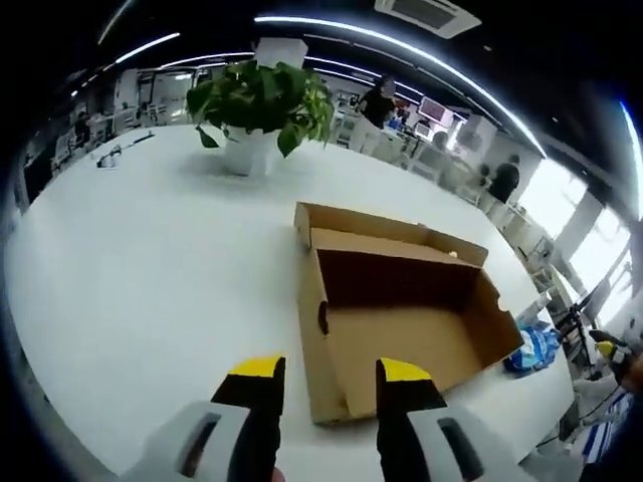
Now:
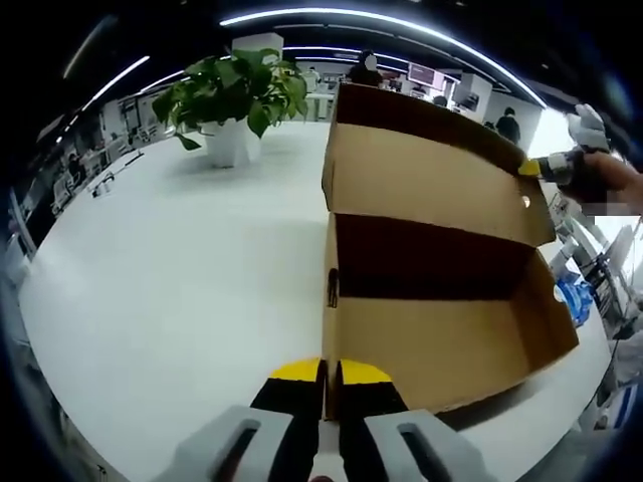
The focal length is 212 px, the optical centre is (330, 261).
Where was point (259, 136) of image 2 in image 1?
[284, 155]
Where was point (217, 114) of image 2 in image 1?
[246, 122]
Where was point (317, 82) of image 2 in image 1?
hidden
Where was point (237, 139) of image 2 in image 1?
[258, 150]
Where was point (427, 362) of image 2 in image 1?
hidden
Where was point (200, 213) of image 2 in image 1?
[214, 219]
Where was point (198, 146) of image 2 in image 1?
[216, 145]
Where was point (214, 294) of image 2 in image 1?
[231, 308]
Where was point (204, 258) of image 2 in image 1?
[219, 269]
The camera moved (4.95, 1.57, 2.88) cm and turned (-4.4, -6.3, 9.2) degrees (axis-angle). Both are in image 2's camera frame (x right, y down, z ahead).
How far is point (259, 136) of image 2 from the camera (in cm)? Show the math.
Match in image 1: (284, 155)
Lens distortion: too large to triangulate
Depth ≈ 33.7 cm
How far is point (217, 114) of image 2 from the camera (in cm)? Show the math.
Match in image 1: (246, 122)
Lens distortion: too large to triangulate
Depth ≈ 29.6 cm
